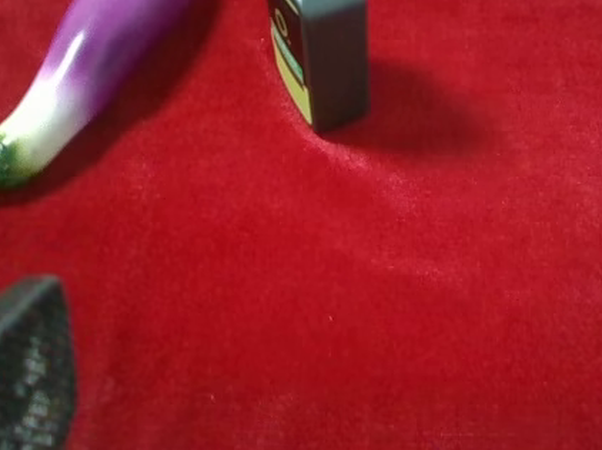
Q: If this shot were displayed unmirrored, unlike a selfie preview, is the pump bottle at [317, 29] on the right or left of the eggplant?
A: right
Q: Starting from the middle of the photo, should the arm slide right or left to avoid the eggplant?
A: right
